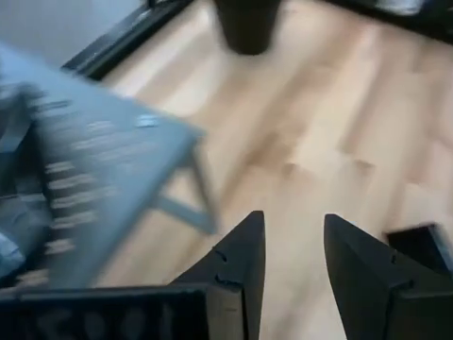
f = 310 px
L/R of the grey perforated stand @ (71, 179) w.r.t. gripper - Left.
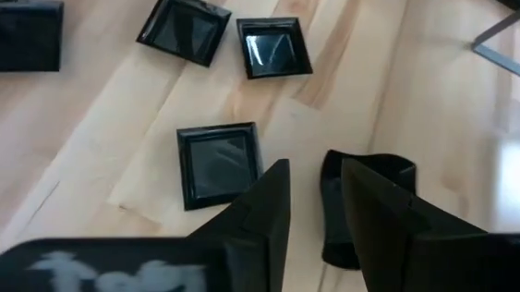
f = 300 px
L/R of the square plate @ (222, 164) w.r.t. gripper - Left.
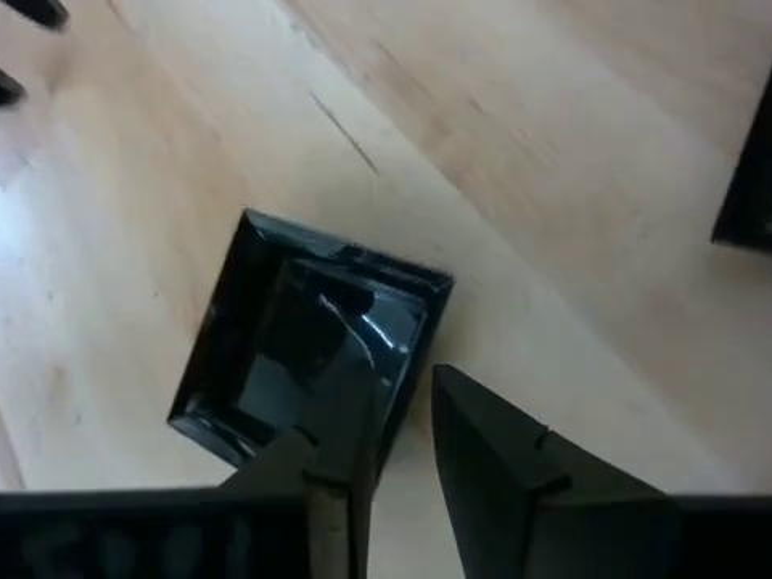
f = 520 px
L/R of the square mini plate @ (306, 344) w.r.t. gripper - Left.
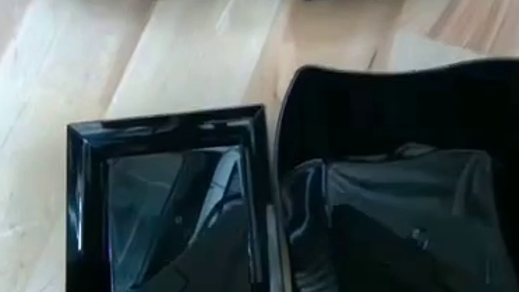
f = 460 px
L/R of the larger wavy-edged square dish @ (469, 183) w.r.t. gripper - Right.
